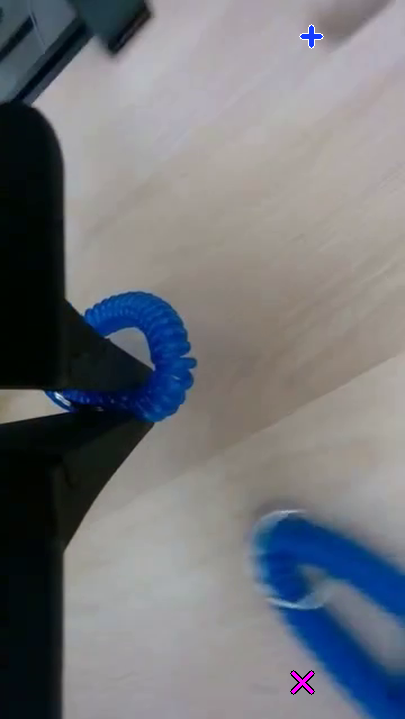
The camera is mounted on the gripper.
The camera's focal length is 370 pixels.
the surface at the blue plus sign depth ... 11.5 cm
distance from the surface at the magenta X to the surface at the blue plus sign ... 19.4 cm
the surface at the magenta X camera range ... 9.8 cm
